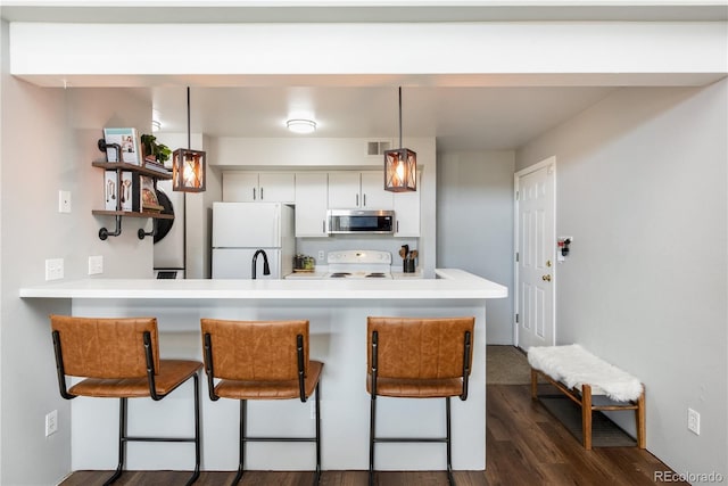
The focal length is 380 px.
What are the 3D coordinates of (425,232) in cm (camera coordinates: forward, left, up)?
(406, -67, 11)

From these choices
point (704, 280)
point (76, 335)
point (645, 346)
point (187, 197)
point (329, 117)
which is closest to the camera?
point (76, 335)

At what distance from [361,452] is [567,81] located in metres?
2.23

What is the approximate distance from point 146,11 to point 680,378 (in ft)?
10.7

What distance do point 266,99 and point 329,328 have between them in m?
1.82

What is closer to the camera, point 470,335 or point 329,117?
point 470,335

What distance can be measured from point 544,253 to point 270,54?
10.3 ft

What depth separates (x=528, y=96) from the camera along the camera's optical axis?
110 inches

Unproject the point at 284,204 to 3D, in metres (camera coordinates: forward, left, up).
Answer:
(4.03, 0.85, 0.41)

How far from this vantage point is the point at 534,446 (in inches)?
92.7

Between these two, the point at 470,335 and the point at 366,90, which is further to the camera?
the point at 366,90

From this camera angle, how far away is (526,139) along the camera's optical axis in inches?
158

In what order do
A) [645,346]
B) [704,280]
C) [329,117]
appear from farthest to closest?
[329,117], [645,346], [704,280]

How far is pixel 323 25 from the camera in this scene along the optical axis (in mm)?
1770

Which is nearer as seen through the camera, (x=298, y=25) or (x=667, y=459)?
(x=298, y=25)

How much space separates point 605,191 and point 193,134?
12.1ft

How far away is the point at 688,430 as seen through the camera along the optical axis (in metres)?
2.02

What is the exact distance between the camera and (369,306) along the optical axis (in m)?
2.10

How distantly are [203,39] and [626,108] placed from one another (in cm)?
263

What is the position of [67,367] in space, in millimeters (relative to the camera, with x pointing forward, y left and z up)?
(1656, 1303, -545)

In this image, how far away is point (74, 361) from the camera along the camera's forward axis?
1.64 meters

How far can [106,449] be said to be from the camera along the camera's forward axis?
2.11 m

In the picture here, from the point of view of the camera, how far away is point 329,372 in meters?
2.11
